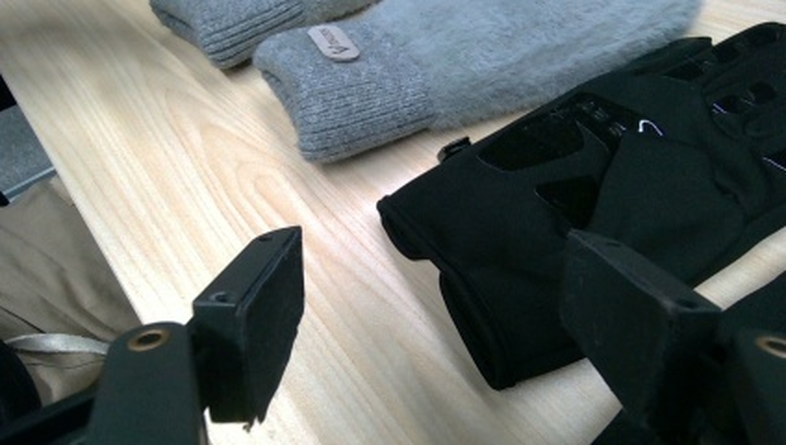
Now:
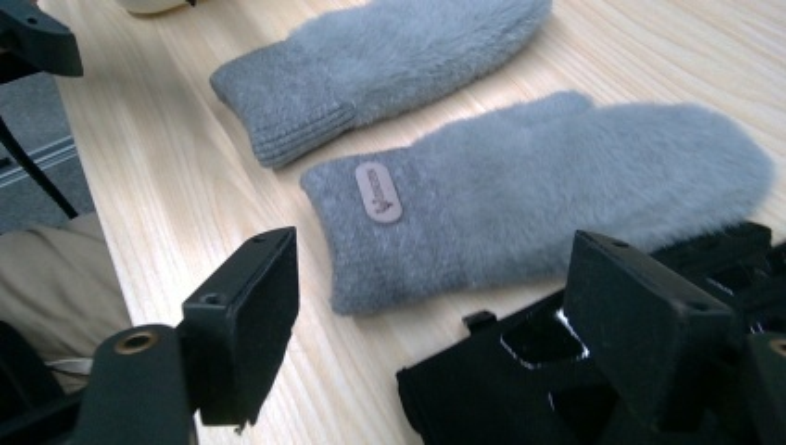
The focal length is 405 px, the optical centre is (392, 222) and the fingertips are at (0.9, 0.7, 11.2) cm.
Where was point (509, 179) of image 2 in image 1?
[460, 18]
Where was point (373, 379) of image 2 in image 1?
[355, 223]
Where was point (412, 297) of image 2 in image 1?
[380, 130]
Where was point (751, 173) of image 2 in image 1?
out of view
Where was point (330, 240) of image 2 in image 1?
[290, 76]
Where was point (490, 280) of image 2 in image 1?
[457, 105]
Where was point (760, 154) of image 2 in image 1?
out of view
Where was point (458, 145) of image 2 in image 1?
[406, 3]
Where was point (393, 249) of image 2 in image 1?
[355, 78]
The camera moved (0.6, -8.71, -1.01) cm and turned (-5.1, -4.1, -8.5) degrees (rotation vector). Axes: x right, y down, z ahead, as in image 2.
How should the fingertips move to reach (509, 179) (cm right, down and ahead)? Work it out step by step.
Same point in image 1: (460, 18)
Lens distortion: small
Corrected for the turn = (460, 18) rotated by (5.1, 4.1, 8.5) degrees = (529, -18)
Shift in y = -18 − 179 = -197 px
Pixels from centre = -18 − 222 = -240 px
Depth = (focal length × move down − pixels from centre × move ahead) ÷ shift = (405 × (-8.71) − (-240) × (-1.01)) ÷ (-197) = (-3527.55 − 242.4) ÷ (-197) = -3769.95 ÷ (-197) = 19.1 cm
Right of the camera = (x − centre x) × depth ÷ focal length = (509 − 392) × 19.1 ÷ 405 = 5.5 cm
Down from the camera = (y − centre y) × depth ÷ focal length = (179 − 222) × 19.1 ÷ 405 = -2.0 cm
Offset = (right, down, depth) − fingertips = (5.5, -2.0, 19.1) − (0.9, 0.7, 11.2) = (4.6, -2.7, 7.9) cm
Between the fingers? no
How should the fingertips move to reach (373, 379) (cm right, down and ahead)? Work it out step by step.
Same point in image 1: (355, 223)
Lens distortion: small
Corrected for the turn = (355, 223) rotated by (5.1, 4.1, 8.5) degrees = (387, 184)
Shift in y = 184 − 379 = -195 px
Pixels from centre = 184 − 222 = -38 px
Depth = (focal length × move down − pixels from centre × move ahead) ÷ shift = (405 × (-8.71) − (-38) × (-1.01)) ÷ (-195) = (-3527.55 − 38.38) ÷ (-195) = -3565.93 ÷ (-195) = 18.3 cm
Right of the camera = (x − centre x) × depth ÷ focal length = (373 − 392) × 18.3 ÷ 405 = -0.9 cm
Down from the camera = (y − centre y) × depth ÷ focal length = (379 − 222) × 18.3 ÷ 405 = 7.1 cm
Offset = (right, down, depth) − fingertips = (-0.9, 7.1, 18.3) − (0.9, 0.7, 11.2) = (-1.8, 6.4, 7.1) cm
Between the fingers? no
